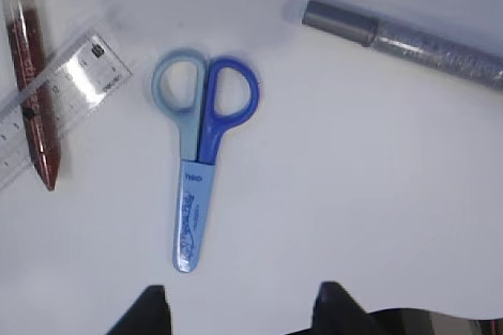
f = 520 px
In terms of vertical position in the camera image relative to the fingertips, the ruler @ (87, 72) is further up.
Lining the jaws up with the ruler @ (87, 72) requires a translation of 69 millimetres to the left and 20 millimetres up.
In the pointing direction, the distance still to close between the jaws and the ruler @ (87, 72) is 156 millimetres.
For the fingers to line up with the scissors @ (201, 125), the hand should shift 15 millimetres to the left.
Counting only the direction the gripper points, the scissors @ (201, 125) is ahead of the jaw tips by 155 millimetres.
